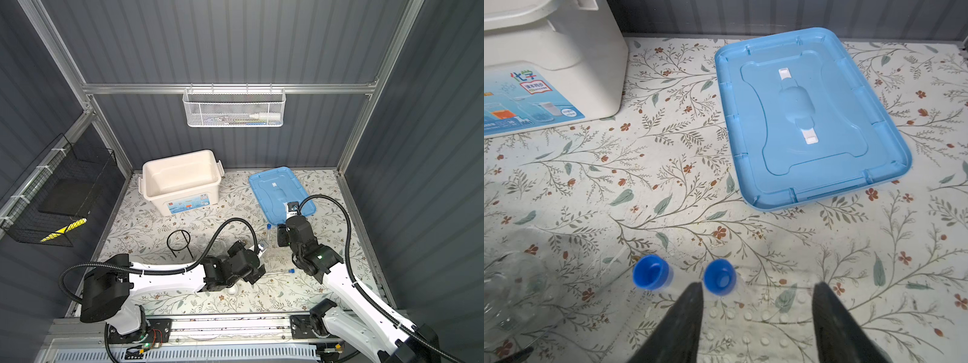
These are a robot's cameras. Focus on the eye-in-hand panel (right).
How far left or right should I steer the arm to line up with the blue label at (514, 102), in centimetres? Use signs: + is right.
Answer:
-34.4
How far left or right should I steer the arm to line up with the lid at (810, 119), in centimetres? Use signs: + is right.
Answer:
8.8
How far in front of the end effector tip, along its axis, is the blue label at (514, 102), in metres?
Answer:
0.266
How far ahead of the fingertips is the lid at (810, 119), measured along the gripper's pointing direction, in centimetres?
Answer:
29.0
